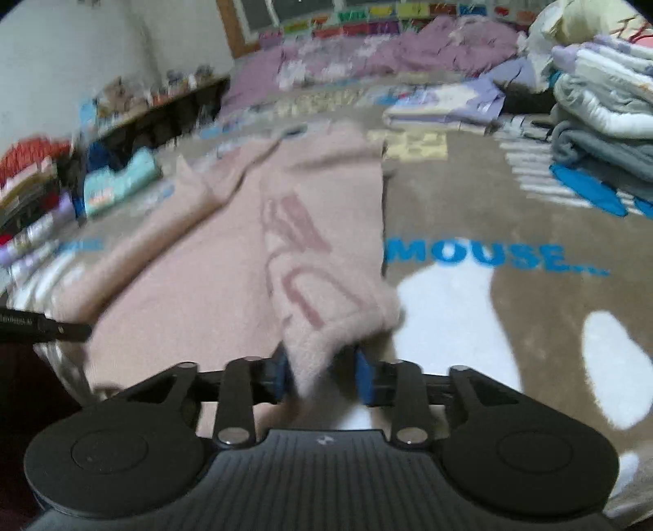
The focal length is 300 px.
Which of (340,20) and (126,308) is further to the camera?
(340,20)

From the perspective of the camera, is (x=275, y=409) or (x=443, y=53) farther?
(x=443, y=53)

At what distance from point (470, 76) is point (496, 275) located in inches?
46.91

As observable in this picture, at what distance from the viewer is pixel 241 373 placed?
0.087 metres

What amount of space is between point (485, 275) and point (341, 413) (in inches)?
5.26

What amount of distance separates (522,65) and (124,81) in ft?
7.264

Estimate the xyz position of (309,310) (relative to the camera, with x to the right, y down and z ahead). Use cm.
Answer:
(-0.6, 1.7, 14.5)

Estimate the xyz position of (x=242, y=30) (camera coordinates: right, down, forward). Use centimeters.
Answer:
(-52.3, -159.3, 145.7)

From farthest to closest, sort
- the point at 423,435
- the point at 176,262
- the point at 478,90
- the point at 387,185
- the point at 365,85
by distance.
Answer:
the point at 365,85, the point at 478,90, the point at 387,185, the point at 176,262, the point at 423,435

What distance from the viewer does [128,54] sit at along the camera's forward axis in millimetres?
1435

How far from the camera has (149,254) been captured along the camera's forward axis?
0.279 m

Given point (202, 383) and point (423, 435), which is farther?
point (202, 383)

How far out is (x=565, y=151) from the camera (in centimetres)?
26.3

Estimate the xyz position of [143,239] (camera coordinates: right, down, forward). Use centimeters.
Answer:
(-18.6, -3.7, 27.5)

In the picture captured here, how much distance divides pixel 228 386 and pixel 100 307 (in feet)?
0.855

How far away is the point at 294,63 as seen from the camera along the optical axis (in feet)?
4.230

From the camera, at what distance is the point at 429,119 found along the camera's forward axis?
0.430 meters

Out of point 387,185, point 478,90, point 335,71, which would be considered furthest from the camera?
point 335,71

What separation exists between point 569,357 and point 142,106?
1696 millimetres

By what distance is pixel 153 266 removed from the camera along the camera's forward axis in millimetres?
278

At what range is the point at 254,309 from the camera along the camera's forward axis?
0.652 ft

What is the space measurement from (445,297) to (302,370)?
0.109 meters

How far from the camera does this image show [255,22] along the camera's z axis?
1395 mm
